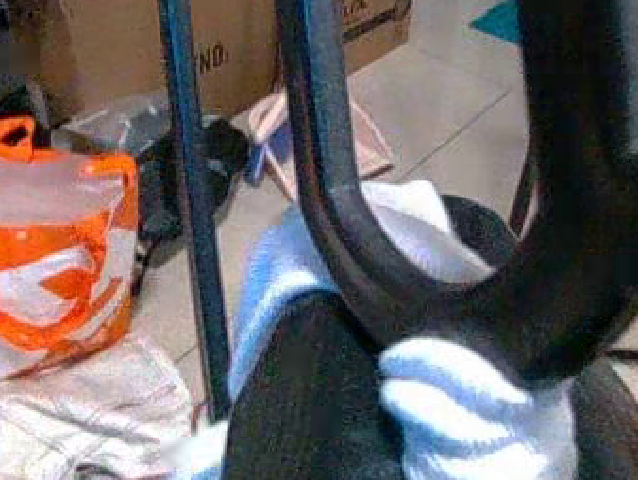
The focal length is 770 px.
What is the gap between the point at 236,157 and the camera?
1.295 meters

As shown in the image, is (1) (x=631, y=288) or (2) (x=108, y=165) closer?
(1) (x=631, y=288)

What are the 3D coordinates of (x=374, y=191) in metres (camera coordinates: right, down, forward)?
(0.006, -0.005, 0.084)

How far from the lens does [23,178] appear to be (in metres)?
0.942

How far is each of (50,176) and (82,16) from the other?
32.3cm

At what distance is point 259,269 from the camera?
8.9 centimetres

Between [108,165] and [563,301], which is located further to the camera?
[108,165]

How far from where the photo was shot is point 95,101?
1.229 m

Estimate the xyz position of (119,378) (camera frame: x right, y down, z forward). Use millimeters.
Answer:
(-264, 181, 1041)

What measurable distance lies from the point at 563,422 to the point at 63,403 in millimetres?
1028

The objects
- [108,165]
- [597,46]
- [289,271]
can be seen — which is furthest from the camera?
[108,165]

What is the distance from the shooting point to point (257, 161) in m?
1.349

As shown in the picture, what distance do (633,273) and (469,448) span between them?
0.059 ft

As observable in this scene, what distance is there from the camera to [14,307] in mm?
957

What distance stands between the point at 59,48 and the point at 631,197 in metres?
1.239

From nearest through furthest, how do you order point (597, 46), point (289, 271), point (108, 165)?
point (597, 46)
point (289, 271)
point (108, 165)

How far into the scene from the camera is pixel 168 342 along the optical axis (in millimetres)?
1127

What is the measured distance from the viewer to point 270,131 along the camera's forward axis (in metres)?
1.348

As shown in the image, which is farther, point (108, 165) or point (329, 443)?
point (108, 165)

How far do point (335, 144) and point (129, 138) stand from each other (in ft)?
3.943

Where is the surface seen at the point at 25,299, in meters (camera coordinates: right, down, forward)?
(-0.360, 0.071, 0.955)

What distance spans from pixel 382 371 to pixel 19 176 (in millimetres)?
958

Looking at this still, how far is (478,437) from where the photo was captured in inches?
2.30
